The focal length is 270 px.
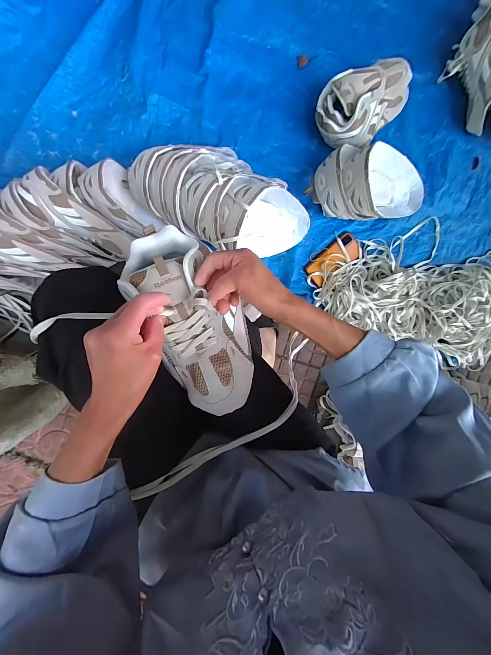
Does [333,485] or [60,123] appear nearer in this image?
[333,485]

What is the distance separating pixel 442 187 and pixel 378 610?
923 mm

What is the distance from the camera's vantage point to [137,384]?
0.807 feet

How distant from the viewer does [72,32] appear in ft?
2.003

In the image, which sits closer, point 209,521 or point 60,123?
point 209,521

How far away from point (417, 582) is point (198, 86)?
3.073 feet

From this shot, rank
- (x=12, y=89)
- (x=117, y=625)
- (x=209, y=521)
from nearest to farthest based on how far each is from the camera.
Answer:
(x=117, y=625), (x=209, y=521), (x=12, y=89)

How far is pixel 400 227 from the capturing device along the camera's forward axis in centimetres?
74.8

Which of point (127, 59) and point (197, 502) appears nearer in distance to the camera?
point (197, 502)

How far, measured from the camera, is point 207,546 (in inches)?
11.66

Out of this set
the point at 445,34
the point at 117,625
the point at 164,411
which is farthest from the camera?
the point at 445,34

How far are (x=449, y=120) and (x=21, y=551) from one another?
115.9cm

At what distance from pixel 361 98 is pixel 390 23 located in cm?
31.7

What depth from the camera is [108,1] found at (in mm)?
608

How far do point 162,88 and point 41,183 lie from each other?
15.50 inches

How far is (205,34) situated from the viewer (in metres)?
0.653

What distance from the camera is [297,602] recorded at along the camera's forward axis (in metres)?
0.176

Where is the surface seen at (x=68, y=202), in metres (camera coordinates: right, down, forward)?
(-0.328, -0.232, 0.493)

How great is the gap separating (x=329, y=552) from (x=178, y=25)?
1.035 m

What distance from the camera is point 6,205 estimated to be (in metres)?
0.493

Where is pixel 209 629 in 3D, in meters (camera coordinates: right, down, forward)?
(-0.027, 0.228, 0.200)

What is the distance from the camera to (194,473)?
1.199 ft

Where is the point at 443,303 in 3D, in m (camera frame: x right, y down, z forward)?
(0.538, -0.066, 0.723)
